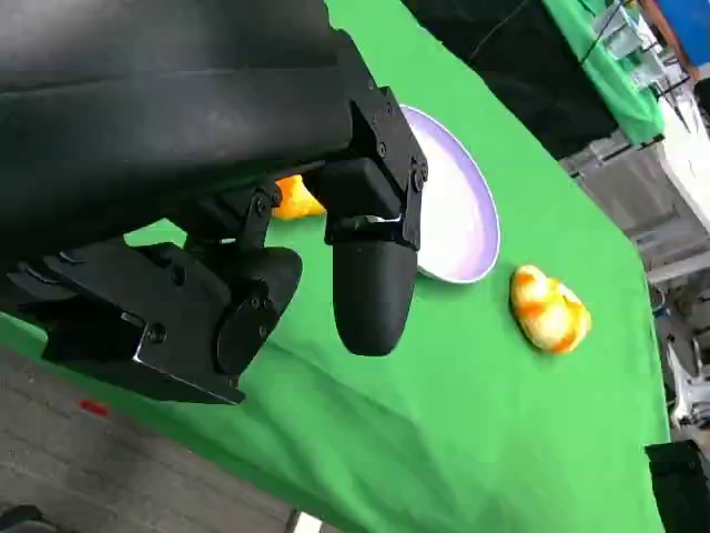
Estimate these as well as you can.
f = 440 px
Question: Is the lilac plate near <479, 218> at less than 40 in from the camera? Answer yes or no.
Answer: yes

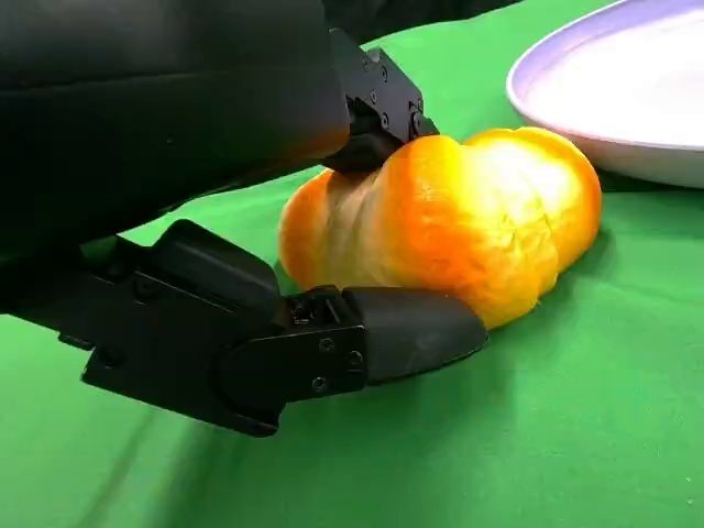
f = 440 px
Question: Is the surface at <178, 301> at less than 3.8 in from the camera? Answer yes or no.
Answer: yes

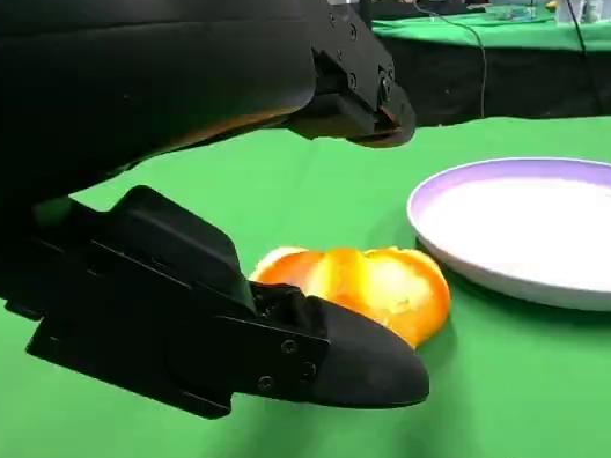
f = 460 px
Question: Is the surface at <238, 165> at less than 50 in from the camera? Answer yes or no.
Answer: yes

